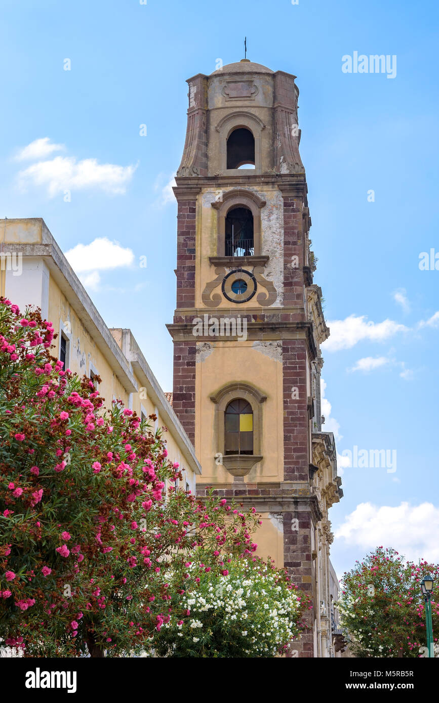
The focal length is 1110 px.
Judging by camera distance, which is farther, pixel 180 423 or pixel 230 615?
pixel 180 423

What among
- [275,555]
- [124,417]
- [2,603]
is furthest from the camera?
[275,555]

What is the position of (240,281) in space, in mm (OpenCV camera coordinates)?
(798, -2696, 42812)

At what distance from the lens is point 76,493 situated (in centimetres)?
1259

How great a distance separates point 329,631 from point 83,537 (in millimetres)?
41354

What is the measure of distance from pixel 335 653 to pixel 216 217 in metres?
30.6

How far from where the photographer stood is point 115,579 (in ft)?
55.5

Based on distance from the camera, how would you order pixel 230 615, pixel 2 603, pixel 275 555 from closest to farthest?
pixel 2 603 → pixel 230 615 → pixel 275 555

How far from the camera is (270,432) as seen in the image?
41.8 metres

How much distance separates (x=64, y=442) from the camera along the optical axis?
1238cm

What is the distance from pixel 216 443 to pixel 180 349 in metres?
3.95

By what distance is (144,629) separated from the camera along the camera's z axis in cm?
1712

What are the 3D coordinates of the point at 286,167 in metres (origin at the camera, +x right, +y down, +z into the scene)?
(2.64, -7.28, 43.91)

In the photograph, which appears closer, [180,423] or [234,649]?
[234,649]

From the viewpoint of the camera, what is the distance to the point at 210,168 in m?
44.8

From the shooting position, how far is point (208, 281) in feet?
141

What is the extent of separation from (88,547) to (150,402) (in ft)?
59.0

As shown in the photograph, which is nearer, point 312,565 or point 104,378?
point 104,378

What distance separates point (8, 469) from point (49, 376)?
148cm

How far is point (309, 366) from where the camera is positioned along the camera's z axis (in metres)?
45.2

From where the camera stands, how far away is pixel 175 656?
24328 millimetres

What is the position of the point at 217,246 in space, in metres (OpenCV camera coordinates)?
(-0.06, -4.11, 43.59)
